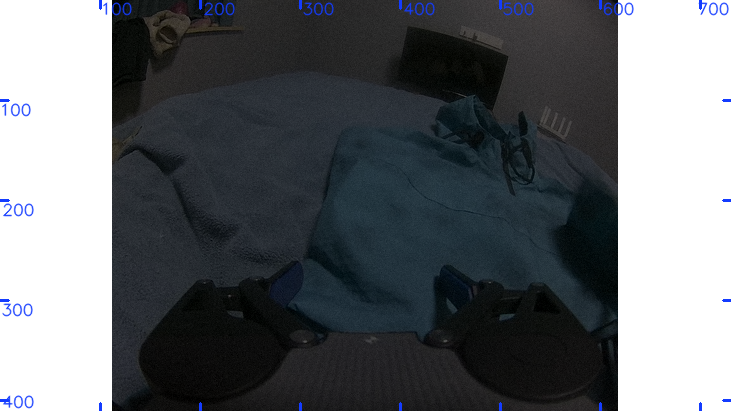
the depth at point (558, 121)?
5 feet

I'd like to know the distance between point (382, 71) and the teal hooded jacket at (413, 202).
7 feet

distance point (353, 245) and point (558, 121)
7 feet

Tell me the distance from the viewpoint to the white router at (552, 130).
5 feet

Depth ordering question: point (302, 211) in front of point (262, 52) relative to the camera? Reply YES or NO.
YES

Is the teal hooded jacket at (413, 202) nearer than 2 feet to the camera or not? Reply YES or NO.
YES

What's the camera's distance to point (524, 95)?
5 feet

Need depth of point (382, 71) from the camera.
6 feet

